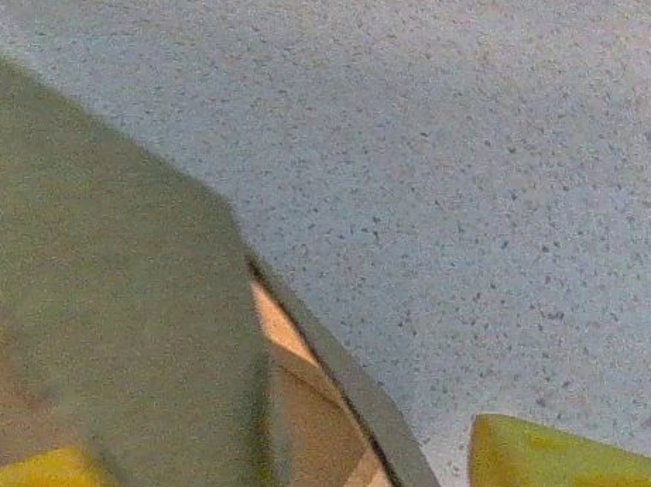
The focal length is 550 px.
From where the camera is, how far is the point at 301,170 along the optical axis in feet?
1.15

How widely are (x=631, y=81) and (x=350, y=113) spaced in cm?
17.5

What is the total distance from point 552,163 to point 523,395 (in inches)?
5.48

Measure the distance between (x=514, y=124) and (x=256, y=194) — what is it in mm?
165

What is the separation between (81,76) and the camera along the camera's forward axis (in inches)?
17.66

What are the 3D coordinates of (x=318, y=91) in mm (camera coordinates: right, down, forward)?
(-5, -107, 387)

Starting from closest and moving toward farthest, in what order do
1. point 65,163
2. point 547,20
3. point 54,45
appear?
point 65,163 → point 547,20 → point 54,45

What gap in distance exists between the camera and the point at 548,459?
7.4 cm

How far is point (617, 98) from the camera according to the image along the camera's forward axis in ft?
1.10

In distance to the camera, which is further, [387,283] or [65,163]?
[387,283]

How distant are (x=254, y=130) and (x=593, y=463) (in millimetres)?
333

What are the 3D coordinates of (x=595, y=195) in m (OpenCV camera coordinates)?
(0.147, -0.026, 0.302)

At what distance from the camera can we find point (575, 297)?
0.27m

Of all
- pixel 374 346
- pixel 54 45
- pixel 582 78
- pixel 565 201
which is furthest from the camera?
pixel 54 45

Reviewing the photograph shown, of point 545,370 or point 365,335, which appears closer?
point 545,370

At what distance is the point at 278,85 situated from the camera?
1.304ft

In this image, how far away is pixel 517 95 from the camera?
0.35m

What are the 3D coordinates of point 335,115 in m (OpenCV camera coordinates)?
(0.007, -0.086, 0.371)

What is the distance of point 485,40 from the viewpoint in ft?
1.25

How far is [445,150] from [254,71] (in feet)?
0.53

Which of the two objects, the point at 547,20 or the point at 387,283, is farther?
the point at 547,20

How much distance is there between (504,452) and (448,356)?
19.7 centimetres

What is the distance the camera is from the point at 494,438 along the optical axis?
8.1 centimetres
